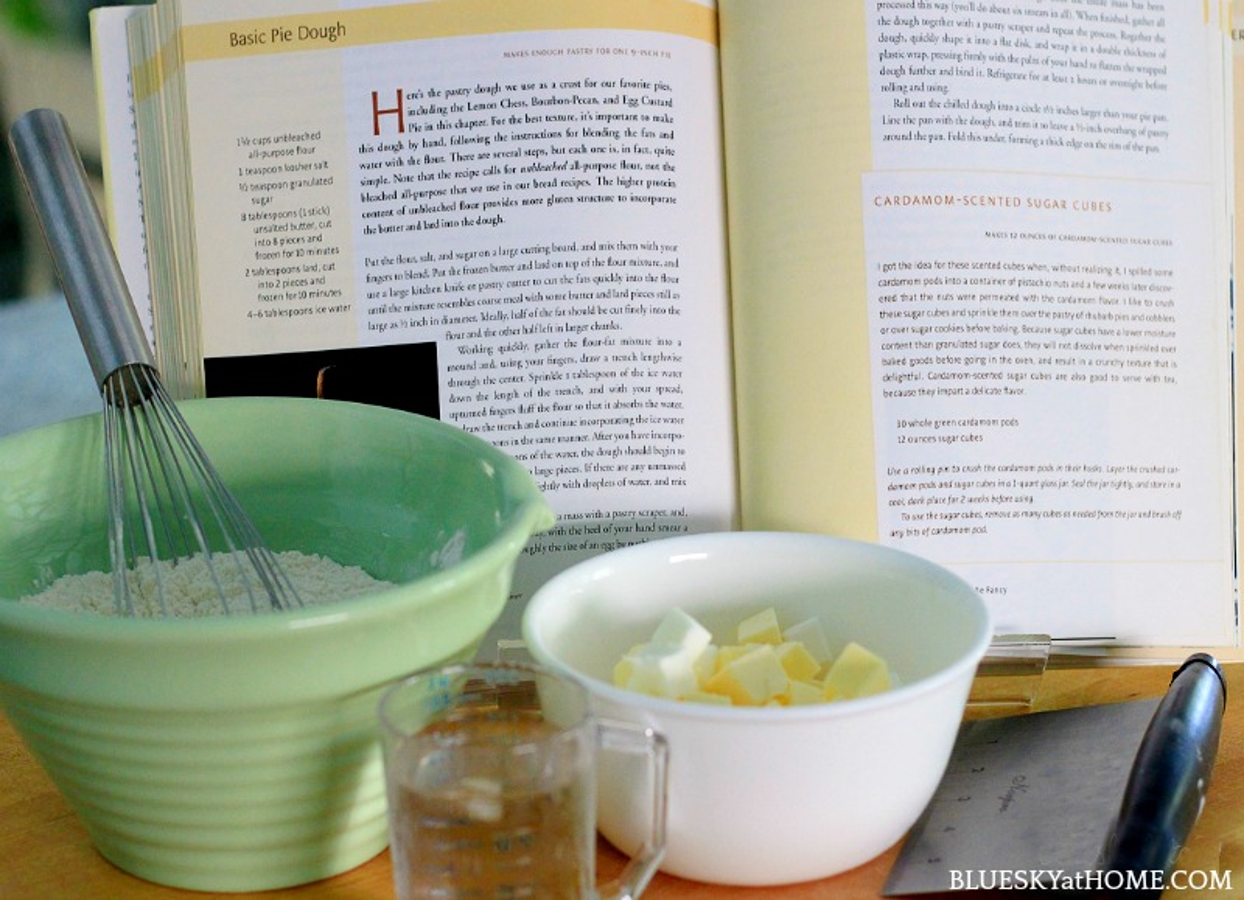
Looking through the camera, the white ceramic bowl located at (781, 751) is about 58.3 centimeters away.
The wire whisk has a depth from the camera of 73.4 centimeters.
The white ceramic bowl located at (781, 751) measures 14.2 centimeters across.
